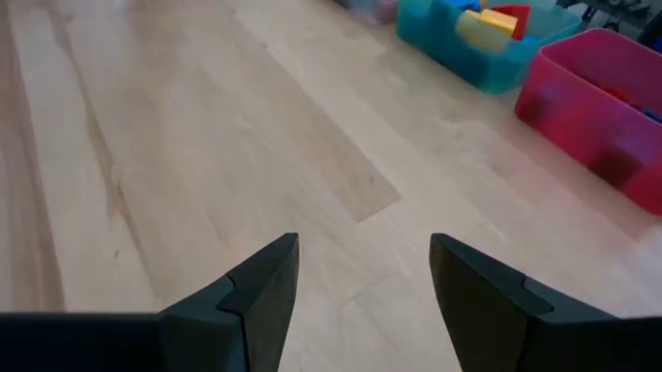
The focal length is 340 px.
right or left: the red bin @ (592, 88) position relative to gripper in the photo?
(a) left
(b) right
b

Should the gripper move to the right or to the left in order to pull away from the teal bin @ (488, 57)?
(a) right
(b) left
b

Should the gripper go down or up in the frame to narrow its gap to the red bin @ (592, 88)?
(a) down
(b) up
b

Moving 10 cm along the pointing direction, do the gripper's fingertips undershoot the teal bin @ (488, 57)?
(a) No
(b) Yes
b

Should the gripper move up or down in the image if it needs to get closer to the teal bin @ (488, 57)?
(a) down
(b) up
b

